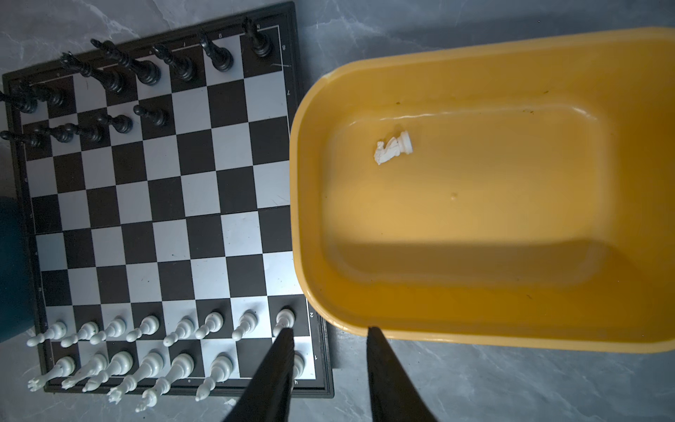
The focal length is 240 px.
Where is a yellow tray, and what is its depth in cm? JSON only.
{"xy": [474, 227], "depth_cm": 19.7}
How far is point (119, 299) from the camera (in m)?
0.234
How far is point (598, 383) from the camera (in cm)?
19.2
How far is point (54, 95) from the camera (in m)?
0.232
